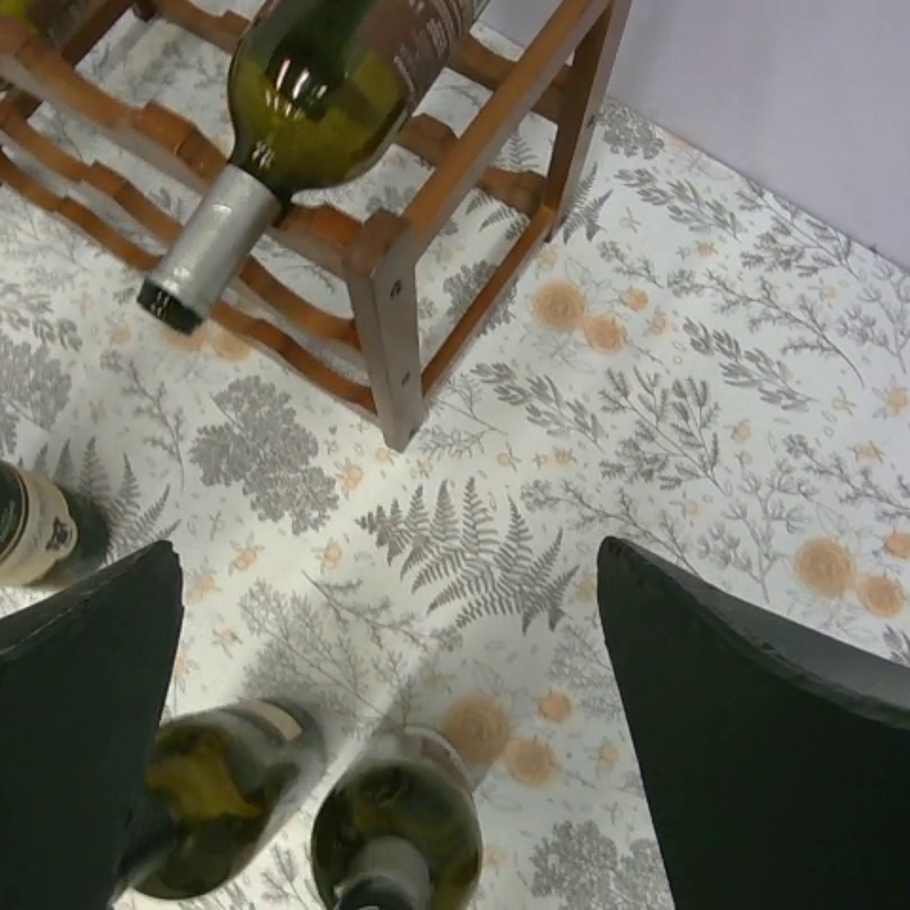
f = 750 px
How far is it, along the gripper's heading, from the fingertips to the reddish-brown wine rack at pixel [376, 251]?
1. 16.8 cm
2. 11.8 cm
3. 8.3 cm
1. 16.8 cm
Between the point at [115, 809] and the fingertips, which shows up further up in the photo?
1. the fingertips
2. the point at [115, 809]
1. the fingertips
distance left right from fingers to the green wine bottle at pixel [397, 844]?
Right by 0.3 cm.
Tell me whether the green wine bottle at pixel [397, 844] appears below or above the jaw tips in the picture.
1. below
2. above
1. below
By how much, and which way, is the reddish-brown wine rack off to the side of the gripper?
Left by 0.5 cm.
